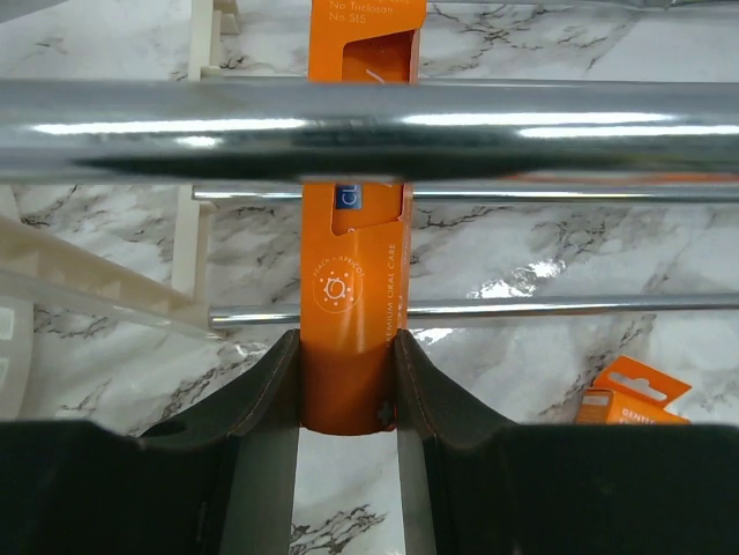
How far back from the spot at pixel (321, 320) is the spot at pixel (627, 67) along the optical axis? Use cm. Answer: 12.9 cm
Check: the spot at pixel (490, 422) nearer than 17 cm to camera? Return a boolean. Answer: true
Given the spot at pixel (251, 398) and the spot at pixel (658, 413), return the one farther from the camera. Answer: the spot at pixel (658, 413)
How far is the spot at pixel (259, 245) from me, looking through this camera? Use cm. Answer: 23.5 cm
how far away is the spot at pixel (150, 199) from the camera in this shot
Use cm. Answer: 23.8 cm
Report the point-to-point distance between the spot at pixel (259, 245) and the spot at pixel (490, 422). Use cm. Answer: 18.4 cm
